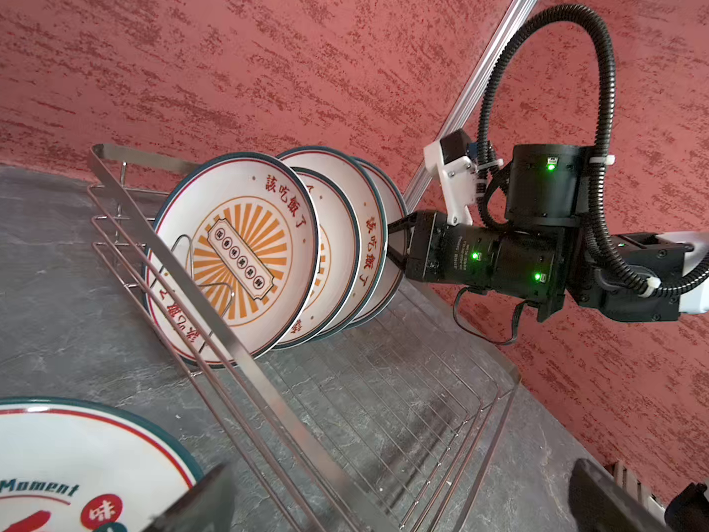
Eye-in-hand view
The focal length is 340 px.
The fingertips would come level with the red-character plate near (5,457) after a forward move of 7 centimetres.
To reach the red-character plate near (5,457), the hand has to go left.
